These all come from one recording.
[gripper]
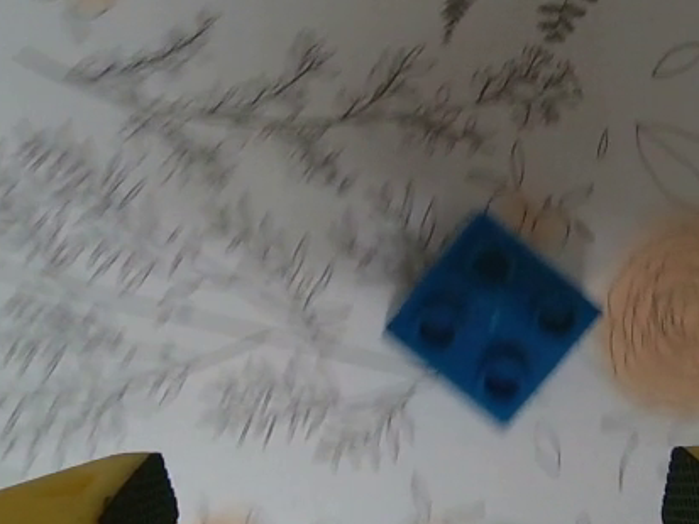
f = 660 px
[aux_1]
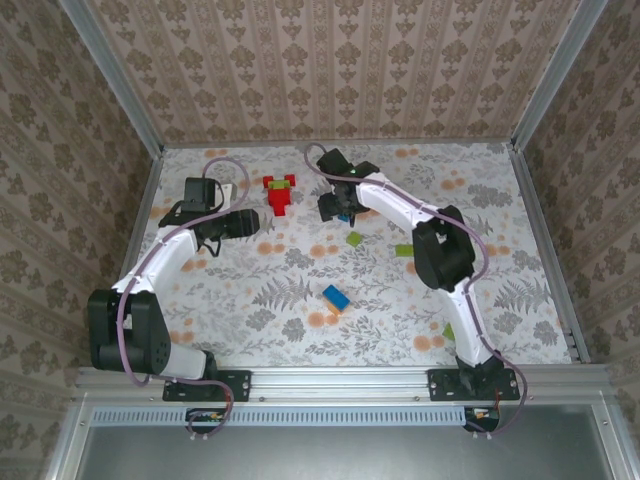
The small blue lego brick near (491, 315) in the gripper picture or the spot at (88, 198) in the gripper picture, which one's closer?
small blue lego brick near (491, 315) in the gripper picture
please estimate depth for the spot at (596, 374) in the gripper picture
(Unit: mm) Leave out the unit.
145
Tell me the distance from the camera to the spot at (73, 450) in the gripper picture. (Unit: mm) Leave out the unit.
158
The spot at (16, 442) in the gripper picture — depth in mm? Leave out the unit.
159
